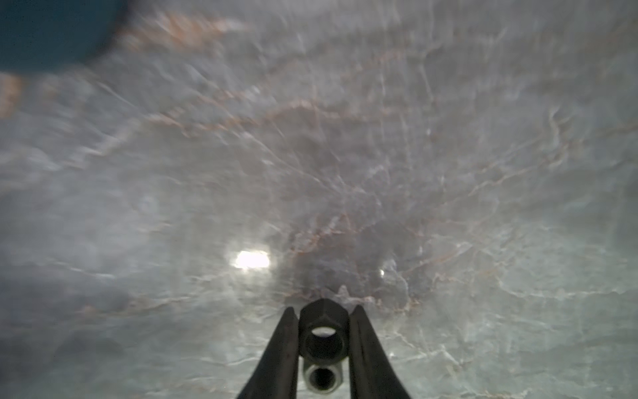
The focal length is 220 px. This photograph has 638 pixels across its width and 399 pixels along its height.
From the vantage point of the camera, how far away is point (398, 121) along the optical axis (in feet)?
0.29

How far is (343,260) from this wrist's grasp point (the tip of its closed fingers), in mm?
26

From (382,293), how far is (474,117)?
8.0cm

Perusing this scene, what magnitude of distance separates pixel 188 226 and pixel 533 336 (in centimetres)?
17.1

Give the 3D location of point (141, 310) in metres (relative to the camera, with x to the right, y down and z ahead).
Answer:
(-0.086, 0.052, 0.108)

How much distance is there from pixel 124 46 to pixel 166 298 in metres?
0.10

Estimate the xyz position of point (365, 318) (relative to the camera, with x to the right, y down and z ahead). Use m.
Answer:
(0.018, 0.044, 0.086)

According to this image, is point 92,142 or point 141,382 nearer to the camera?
point 92,142

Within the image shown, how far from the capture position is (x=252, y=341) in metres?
0.11

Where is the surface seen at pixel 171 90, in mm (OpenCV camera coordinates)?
(-58, -39, 88)

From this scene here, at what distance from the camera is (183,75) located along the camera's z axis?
0.285ft

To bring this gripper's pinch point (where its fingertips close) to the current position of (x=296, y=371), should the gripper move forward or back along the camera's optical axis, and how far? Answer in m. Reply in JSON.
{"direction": "back", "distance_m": 0.019}

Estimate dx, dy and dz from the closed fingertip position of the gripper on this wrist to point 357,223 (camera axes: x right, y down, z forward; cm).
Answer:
(1.6, -3.9, 0.3)

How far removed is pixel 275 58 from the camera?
0.281ft

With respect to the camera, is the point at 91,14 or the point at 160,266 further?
the point at 160,266

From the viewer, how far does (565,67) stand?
85 millimetres

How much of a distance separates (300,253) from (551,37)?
0.12 metres

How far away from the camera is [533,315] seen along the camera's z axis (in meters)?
0.11

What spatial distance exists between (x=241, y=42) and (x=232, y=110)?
24 millimetres

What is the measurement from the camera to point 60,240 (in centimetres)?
10.1

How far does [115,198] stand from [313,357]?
0.10 meters

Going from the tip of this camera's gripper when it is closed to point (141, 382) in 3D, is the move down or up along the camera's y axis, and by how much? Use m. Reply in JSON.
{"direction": "down", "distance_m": 0.040}

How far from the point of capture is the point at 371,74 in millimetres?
86

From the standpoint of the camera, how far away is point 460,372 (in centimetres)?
11.3
